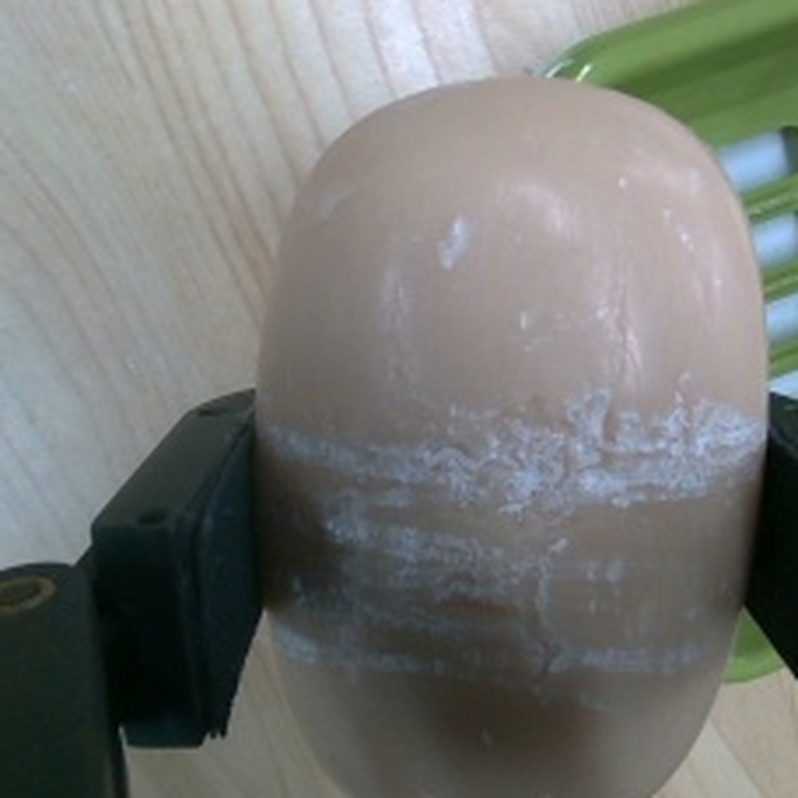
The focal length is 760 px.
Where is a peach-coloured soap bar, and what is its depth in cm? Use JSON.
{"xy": [509, 446], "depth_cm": 7.2}
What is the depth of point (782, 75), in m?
0.151
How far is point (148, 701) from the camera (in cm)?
7.1
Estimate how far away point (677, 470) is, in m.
0.075
